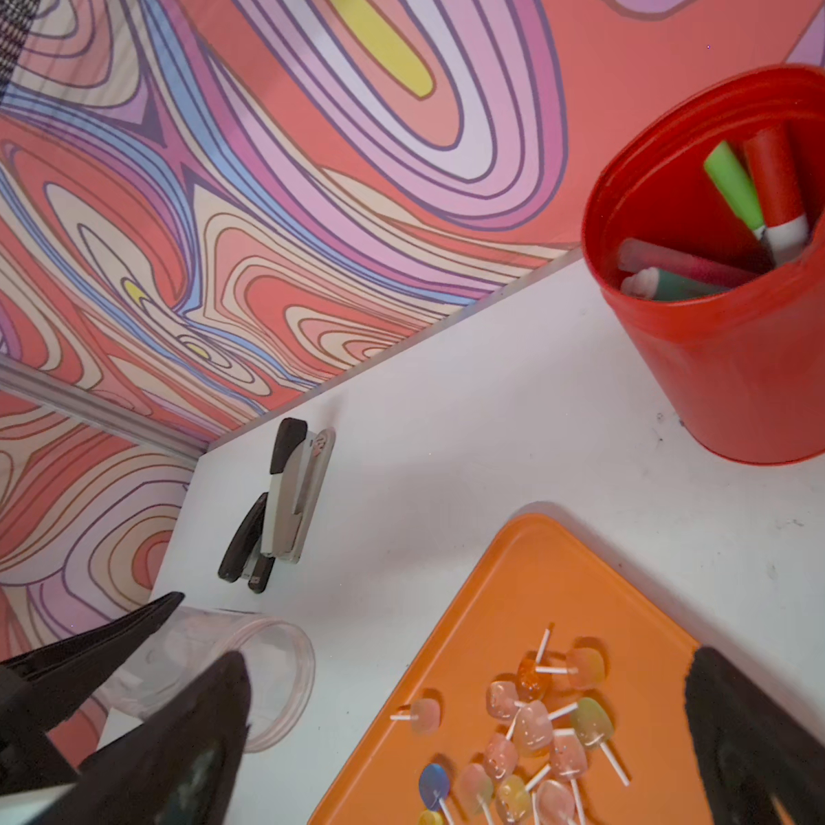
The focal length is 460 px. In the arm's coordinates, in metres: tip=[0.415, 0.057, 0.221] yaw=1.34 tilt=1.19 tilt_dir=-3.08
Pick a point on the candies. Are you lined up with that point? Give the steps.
Candies: pixel (533, 730)
Spot straight below the gripper: (716, 737)
Error right in the picture ≈ -0.097 m
Error up in the picture ≈ 0.005 m
Picture right, in the arm's axes = (cos(yaw), sin(yaw)) = (cos(1.34), sin(1.34)) = (0.229, 0.973)
Picture up, in the arm's axes = (-sin(yaw), cos(yaw)) = (-0.973, 0.229)
Move = error right × picture right + error up × picture up = -0.097 × (0.229, 0.973) + 0.005 × (-0.973, 0.229) = (-0.027, -0.093) m
New position = tip + move = (0.415, 0.057) + (-0.027, -0.093) = (0.388, -0.036) m
Length of the move = √((-0.027)² + (-0.093)²) = 0.097 m
Lined up (within 0.02 m)? 0.097 ≥ 0.02, so no
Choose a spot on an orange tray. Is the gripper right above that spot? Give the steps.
Orange tray: pixel (520, 572)
Spot straight below the gripper: (716, 737)
Error right in the picture ≈ -0.107 m
Error up in the picture ≈ 0.096 m
Picture right, in the arm's axes = (cos(yaw), sin(yaw)) = (cos(1.34), sin(1.34)) = (0.229, 0.973)
Picture up, in the arm's axes = (-sin(yaw), cos(yaw)) = (-0.973, 0.229)
Move = error right × picture right + error up × picture up = -0.107 × (0.229, 0.973) + 0.096 × (-0.973, 0.229) = (-0.118, -0.082) m
New position = tip + move = (0.415, 0.057) + (-0.118, -0.082) = (0.297, -0.025) m
Length of the move = √((-0.118)² + (-0.082)²) = 0.144 m
Lined up (within 0.02 m)? 0.144 ≥ 0.02, so no
